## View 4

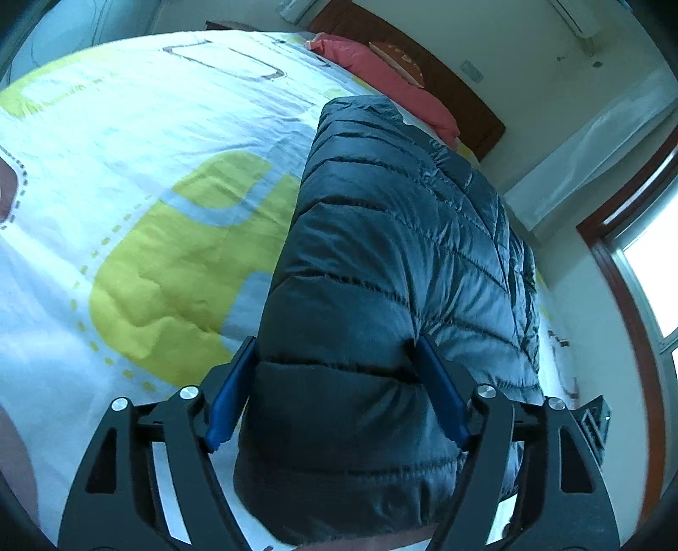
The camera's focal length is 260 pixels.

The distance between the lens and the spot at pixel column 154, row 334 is 0.111 m.
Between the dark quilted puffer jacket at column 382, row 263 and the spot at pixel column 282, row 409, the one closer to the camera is the spot at pixel column 282, row 409.
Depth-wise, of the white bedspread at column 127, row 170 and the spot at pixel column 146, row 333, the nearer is the spot at pixel column 146, row 333.
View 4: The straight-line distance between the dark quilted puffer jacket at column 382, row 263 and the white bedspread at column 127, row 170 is 0.189 m.
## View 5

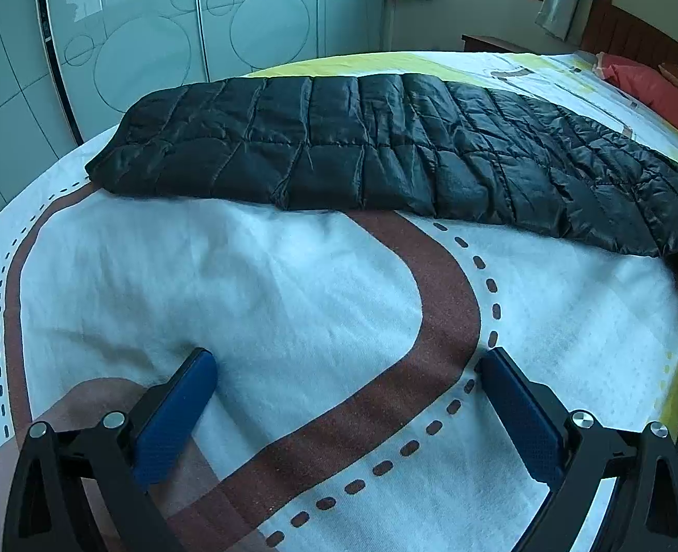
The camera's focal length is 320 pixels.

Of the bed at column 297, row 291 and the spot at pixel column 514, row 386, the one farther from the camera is the bed at column 297, row 291.
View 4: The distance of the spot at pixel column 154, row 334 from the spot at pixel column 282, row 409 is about 0.084 m.
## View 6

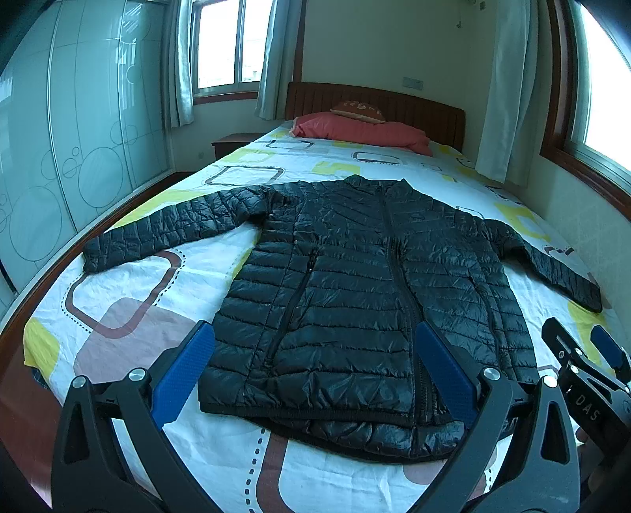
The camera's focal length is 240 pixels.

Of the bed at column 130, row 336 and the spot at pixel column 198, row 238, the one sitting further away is the spot at pixel column 198, row 238.
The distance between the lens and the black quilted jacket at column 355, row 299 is 0.282 m.
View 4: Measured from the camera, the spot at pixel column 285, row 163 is 0.245 m away.
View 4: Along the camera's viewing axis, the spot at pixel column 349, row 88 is 0.611 m out.
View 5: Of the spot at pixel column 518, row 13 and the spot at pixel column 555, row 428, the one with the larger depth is the spot at pixel column 518, row 13.
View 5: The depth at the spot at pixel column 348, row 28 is 1.518 m.
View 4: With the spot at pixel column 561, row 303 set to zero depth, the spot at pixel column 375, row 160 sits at -0.540 m.
